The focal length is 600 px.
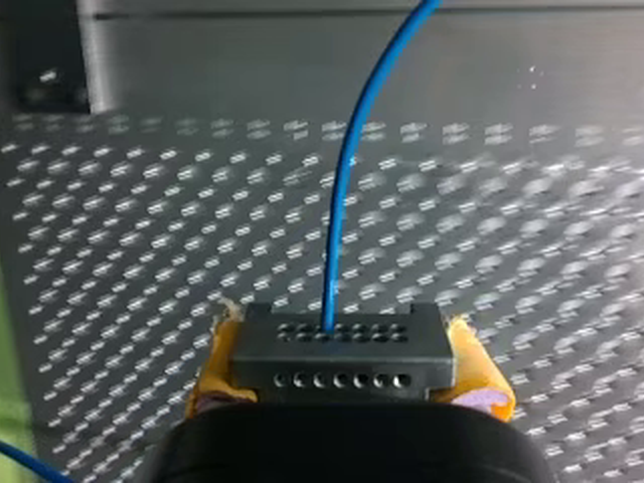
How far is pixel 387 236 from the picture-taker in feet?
1.029

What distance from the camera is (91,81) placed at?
1.072 ft

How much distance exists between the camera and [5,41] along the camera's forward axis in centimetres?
33.5

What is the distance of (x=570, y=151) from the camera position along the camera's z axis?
0.282 m

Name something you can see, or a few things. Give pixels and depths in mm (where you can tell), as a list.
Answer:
- grey connector (343, 349): 113 mm
- blue cable (341, 202)

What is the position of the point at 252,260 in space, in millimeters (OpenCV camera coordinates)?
(-38, 11, 336)

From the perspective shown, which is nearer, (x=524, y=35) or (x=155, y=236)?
(x=524, y=35)

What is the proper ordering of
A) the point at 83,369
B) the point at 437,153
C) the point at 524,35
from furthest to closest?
the point at 83,369, the point at 437,153, the point at 524,35

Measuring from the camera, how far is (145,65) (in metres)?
0.321

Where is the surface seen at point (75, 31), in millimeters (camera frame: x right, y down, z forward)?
(-128, -109, 322)

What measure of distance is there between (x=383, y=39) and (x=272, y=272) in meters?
0.134

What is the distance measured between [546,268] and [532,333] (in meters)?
0.035

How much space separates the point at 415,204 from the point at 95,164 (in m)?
0.179

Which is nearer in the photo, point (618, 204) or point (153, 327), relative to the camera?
point (618, 204)

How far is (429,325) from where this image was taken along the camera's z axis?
122mm

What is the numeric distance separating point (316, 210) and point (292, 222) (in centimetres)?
1.5

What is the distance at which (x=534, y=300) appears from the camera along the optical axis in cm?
30.4

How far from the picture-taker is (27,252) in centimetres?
37.1
